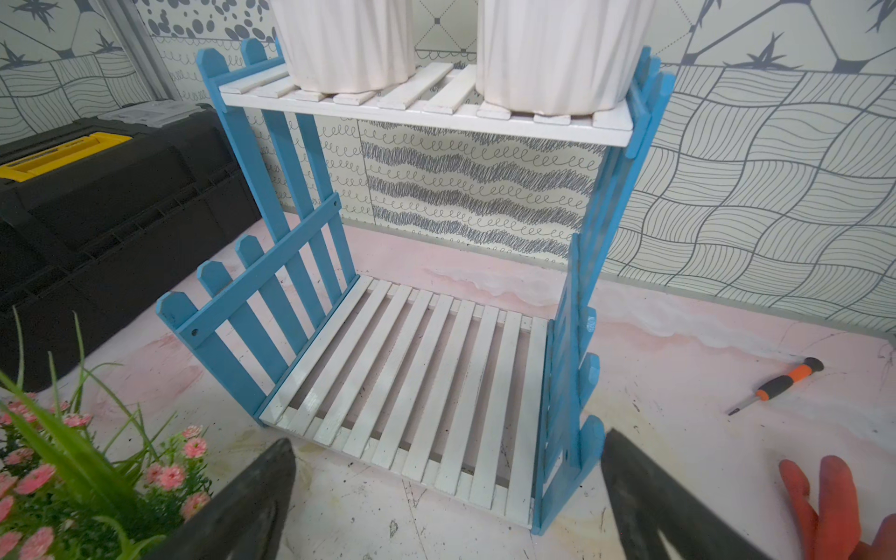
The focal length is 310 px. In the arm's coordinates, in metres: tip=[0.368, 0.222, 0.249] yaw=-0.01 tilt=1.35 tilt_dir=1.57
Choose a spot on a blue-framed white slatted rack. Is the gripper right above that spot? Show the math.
Blue-framed white slatted rack: pixel (399, 346)
Going straight down, the gripper lands: below the picture
Offset right in the picture ≈ -0.056 m
Offset up in the picture ≈ 0.197 m
Picture right, in the arm's axes = (cos(yaw), sin(yaw)) = (cos(-0.01), sin(-0.01)) = (1.000, -0.010)
Picture up, in the arm's axes = (-sin(yaw), cos(yaw)) = (0.010, 1.000)
Move = offset right × picture right + offset up × picture up = -0.056 × (1.000, -0.010) + 0.197 × (0.010, 1.000) = (-0.054, 0.198) m
New position = tip + move = (0.368, 0.222) + (-0.054, 0.198) = (0.314, 0.420) m
Distance to move = √((-0.054)² + 0.198²) = 0.205 m
Lined up (within 0.02 m)? 0.205 ≥ 0.02, so no
